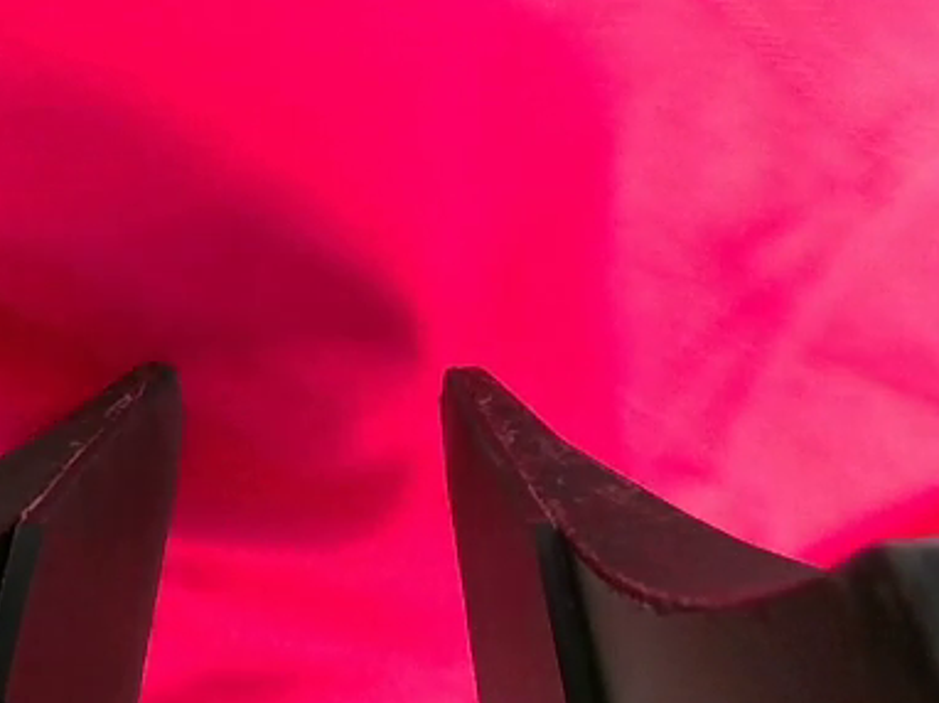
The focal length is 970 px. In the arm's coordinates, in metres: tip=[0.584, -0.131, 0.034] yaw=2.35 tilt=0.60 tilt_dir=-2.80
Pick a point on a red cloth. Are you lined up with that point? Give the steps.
Red cloth: pixel (315, 43)
Spot straight below the gripper: (308, 381)
Gap right in the picture ≈ 0.002 m
Gap up in the picture ≈ 0.052 m
Picture right, in the arm's axes = (cos(yaw), sin(yaw)) = (cos(2.35), sin(2.35)) = (-0.703, 0.711)
Picture up, in the arm's axes = (-sin(yaw), cos(yaw)) = (-0.711, -0.703)
Move = gap right × picture right + gap up × picture up = 0.002 × (-0.703, 0.711) + 0.052 × (-0.711, -0.703) = (-0.038, -0.035) m
Goal = tip + move = (0.584, -0.131) + (-0.038, -0.035) = (0.546, -0.166) m
Distance to move = √((-0.038)² + (-0.035)²) = 0.052 m
Lined up (within 0.02 m)? 0.052 ≥ 0.02, so no
